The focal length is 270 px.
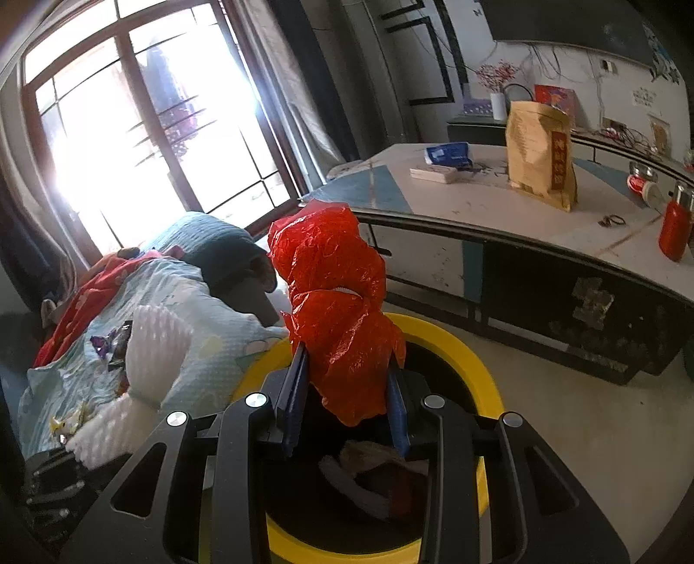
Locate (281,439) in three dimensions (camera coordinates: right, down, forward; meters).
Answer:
(-0.018, 0.043, 0.065)

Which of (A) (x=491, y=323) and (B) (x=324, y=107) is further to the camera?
(B) (x=324, y=107)

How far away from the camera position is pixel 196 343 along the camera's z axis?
278mm

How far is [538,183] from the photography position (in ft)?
1.60

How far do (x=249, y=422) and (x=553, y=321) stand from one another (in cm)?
69.2

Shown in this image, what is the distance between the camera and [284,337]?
0.31 meters

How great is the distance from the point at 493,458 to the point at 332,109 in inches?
85.25

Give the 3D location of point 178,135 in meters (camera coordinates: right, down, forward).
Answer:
(-1.161, -1.041, 1.363)

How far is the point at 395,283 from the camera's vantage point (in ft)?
3.36

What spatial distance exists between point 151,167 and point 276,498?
6.355 feet

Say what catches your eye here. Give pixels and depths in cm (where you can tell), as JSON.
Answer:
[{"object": "white net", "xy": [152, 352]}, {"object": "red bottle", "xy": [675, 230]}, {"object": "brown paper bag", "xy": [538, 152], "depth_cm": 43.2}, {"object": "low table", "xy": [499, 208], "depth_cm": 54.4}, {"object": "crumpled red plastic bag", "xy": [334, 290], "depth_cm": 12.1}]

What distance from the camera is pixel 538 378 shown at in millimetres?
599

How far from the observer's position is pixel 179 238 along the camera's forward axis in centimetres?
98.7

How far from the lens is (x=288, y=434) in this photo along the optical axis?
0.225 feet

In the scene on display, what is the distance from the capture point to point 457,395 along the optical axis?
23.5 cm

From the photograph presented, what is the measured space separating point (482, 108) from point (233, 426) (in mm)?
2169

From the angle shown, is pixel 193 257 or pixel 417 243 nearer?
pixel 417 243
